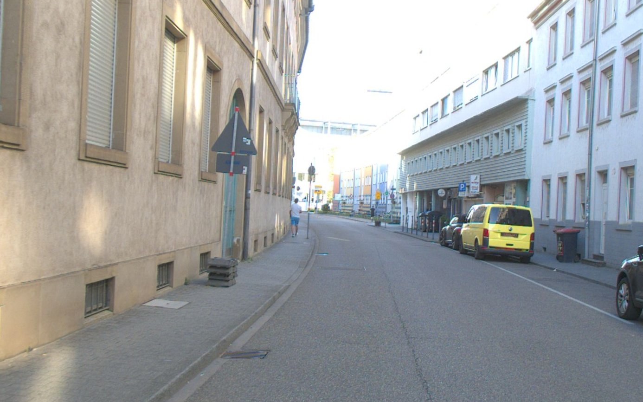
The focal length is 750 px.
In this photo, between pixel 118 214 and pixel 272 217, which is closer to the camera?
pixel 118 214

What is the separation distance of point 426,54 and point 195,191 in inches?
1934

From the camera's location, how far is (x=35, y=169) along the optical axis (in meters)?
7.06

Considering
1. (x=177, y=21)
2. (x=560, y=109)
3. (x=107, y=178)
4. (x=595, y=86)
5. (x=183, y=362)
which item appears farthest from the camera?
(x=560, y=109)

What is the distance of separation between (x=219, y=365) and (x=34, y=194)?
92.4 inches

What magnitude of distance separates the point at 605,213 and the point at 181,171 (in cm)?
1504

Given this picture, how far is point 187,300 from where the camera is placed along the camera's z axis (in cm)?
1098

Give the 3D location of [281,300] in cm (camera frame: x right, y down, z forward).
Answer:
(-66, 158, 1245)

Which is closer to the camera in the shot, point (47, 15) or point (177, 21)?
point (47, 15)

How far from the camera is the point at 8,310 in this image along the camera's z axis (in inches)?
259

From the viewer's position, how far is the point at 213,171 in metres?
15.1

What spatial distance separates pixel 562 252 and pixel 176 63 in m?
17.0

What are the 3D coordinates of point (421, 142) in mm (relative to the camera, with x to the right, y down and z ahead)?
(7775, -4306, 57858)

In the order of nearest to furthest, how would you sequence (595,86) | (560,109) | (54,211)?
1. (54,211)
2. (595,86)
3. (560,109)

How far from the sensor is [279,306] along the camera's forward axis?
1182 cm

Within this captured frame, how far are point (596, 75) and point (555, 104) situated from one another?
4.71 metres

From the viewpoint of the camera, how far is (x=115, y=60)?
31.3 feet

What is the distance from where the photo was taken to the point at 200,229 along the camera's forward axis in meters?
14.0

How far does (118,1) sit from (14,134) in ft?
11.7

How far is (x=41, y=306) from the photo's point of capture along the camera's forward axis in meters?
7.23

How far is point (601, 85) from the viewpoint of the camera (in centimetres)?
2430

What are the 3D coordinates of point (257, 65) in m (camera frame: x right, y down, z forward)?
(-1.62, -3.30, 19.17)

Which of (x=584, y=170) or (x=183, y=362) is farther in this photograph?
(x=584, y=170)
